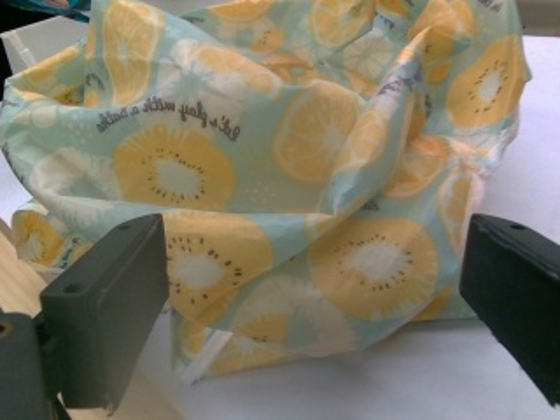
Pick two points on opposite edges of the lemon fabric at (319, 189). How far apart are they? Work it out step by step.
Physical size ≈ 17.6 cm
Edge pixels: (28, 189), (482, 189)
Apparent size = 482 − 28 = 454 px
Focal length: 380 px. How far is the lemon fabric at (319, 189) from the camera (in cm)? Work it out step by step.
Distance from the camera = focal length × physical size ÷ apparent size = 380 × 17.6 ÷ 454 = 14.7 cm
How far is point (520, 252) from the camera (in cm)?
7.7
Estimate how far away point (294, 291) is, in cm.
14.4
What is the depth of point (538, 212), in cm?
22.3
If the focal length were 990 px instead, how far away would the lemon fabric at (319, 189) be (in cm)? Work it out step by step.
Distance from the camera = focal length × physical size ÷ apparent size = 990 × 17.6 ÷ 454 = 38.4 cm
